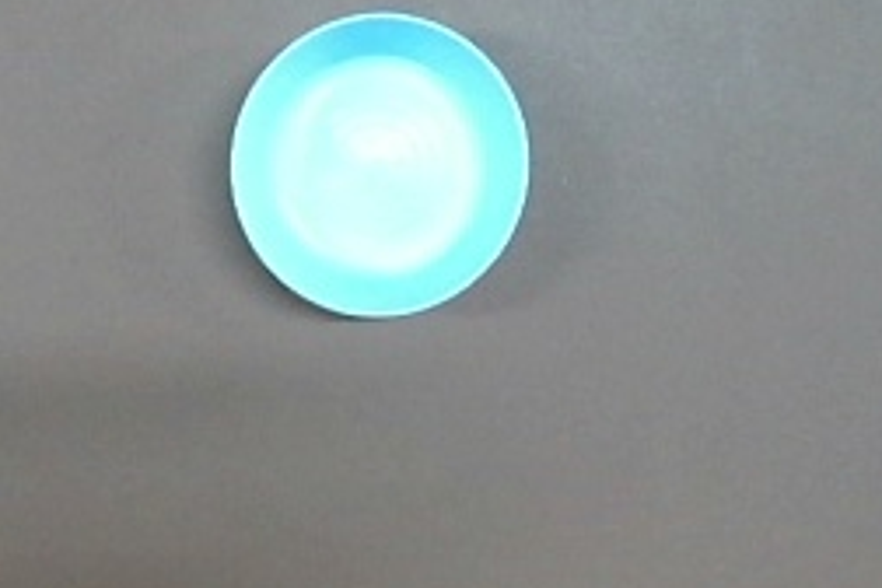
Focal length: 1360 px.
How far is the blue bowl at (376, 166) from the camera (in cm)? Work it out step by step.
Physical size ≈ 12.2 cm
Opposite edges: (379, 15), (379, 316)
Size in pixels = 316 - 15 = 301 px
Depth = focal length * physical size / size in pixels = 1360 * 12.2 / 301 = 55.1 cm
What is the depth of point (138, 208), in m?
0.59
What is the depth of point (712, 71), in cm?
57.0
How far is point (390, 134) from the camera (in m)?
0.57
